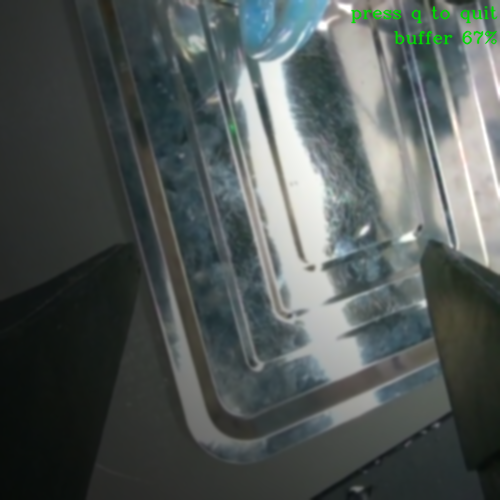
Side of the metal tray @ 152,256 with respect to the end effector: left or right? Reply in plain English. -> Going by the photo, left.
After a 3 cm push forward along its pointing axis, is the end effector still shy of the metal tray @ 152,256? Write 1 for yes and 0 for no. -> 1
